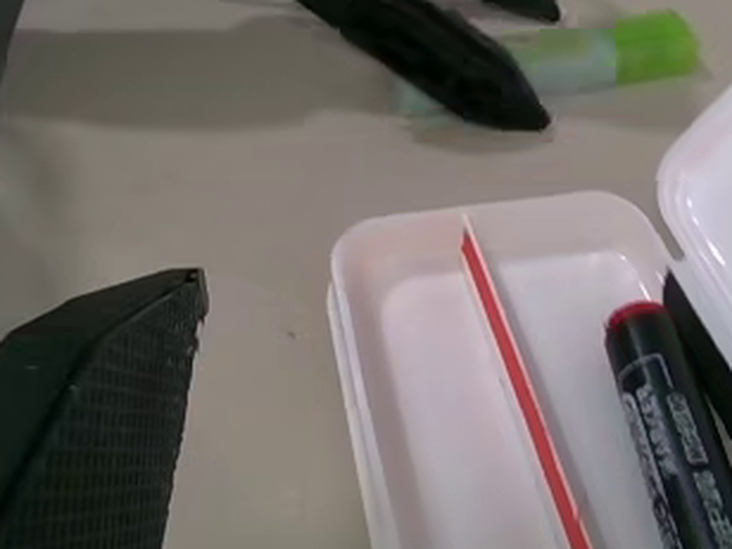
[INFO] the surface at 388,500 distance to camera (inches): 8.0
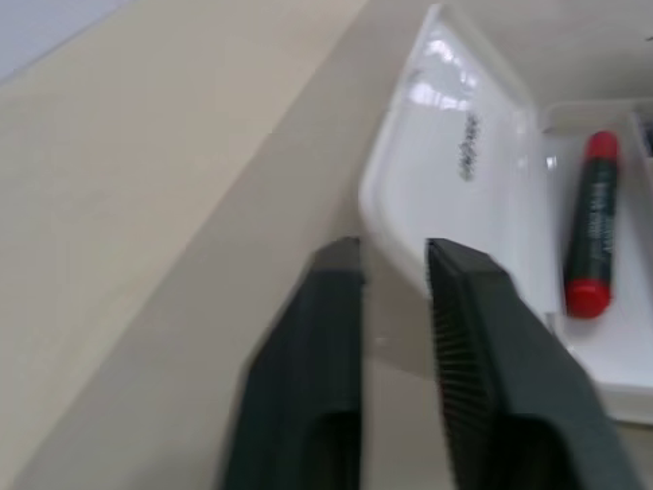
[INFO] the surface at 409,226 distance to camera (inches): 6.1
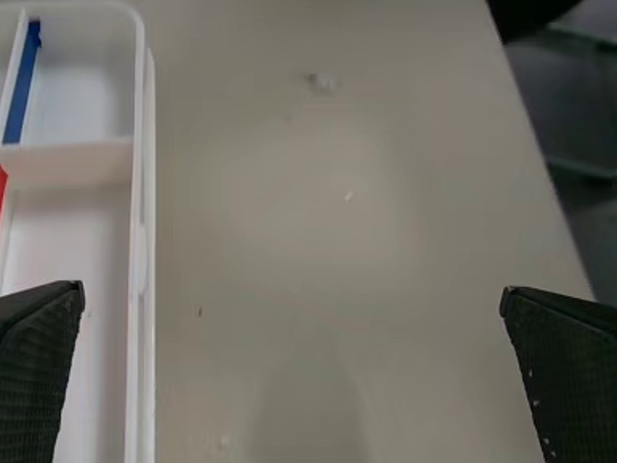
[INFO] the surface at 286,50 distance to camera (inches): 8.1
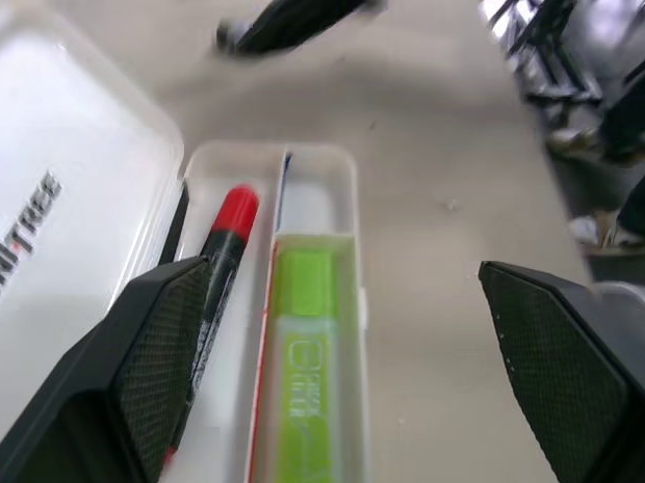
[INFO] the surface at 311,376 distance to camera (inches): 5.7
